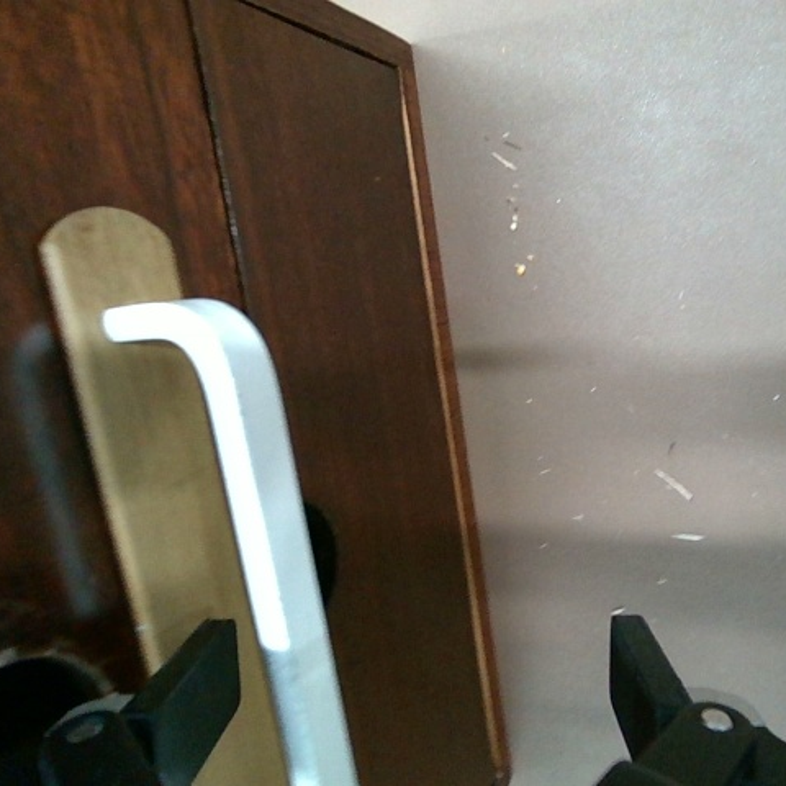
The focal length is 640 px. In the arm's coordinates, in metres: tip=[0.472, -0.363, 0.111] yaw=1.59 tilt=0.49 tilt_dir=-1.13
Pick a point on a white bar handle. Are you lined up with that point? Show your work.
White bar handle: pixel (248, 524)
Spot straight below the gripper: (562, 475)
Offset right in the image ≈ -0.018 m
Offset up in the image ≈ 0.047 m (measured in the arm's xy plane; from this camera angle, the point appears below the landing spot)
Image right, in the arm's axes = (cos(yaw), sin(yaw)) = (cos(1.59), sin(1.59)) = (-0.019, 1.000)
Image up, in the arm's axes = (-sin(yaw), cos(yaw)) = (-1.000, -0.019)
Move = offset right × image right + offset up × image up = -0.018 × (-0.019, 1.000) + 0.047 × (-1.000, -0.019) = (-0.047, -0.019) m
New position = tip + move = (0.472, -0.363) + (-0.047, -0.019) = (0.425, -0.382) m
Distance to move = √((-0.047)² + (-0.019)²) = 0.051 m
Lined up (within 0.02 m)? 0.051 ≥ 0.02, so no
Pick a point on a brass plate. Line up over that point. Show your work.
Brass plate: pixel (118, 477)
Spot straight below the gripper: (562, 475)
Offset right in the image ≈ -0.048 m
Offset up in the image ≈ 0.054 m
Image right, in the arm's axes = (cos(yaw), sin(yaw)) = (cos(1.59), sin(1.59)) = (-0.019, 1.000)
Image up, in the arm's axes = (-sin(yaw), cos(yaw)) = (-1.000, -0.019)
Move = offset right × image right + offset up × image up = -0.048 × (-0.019, 1.000) + 0.054 × (-1.000, -0.019) = (-0.053, -0.049) m
New position = tip + move = (0.472, -0.363) + (-0.053, -0.049) = (0.419, -0.412) m
Distance to move = √((-0.053)² + (-0.049)²) = 0.072 m
Lined up already (within 0.02 m)? 0.072 ≥ 0.02, so no
